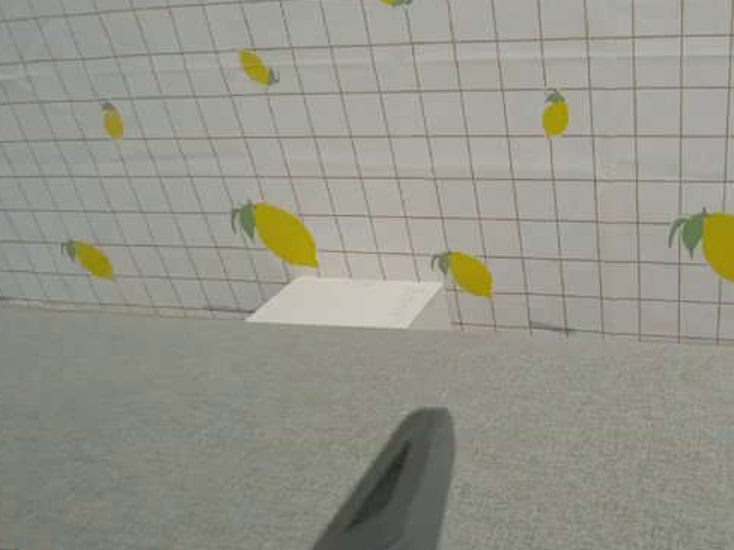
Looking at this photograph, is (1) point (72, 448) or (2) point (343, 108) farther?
(2) point (343, 108)

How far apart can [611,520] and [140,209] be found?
1005 mm

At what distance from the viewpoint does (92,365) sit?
458mm

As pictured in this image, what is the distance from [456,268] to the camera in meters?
0.977

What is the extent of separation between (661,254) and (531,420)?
59.5 centimetres

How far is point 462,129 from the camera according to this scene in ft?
2.914

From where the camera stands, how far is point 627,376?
34.8 centimetres

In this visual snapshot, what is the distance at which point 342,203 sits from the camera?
3.304 ft

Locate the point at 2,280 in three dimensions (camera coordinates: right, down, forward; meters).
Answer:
(-0.562, 0.016, 1.359)

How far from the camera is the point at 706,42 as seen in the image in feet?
2.381

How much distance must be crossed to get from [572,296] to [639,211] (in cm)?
14.7

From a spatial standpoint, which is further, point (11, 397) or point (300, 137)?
point (300, 137)

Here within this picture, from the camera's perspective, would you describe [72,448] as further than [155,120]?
No

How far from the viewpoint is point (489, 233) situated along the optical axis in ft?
3.059

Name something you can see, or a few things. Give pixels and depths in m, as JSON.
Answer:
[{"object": "gridded lemon-print screen", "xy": [448, 129], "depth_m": 0.896}]

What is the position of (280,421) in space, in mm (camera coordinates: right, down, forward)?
(-39, 68, 358)

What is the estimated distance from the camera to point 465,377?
370mm

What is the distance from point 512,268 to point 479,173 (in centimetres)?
12.7
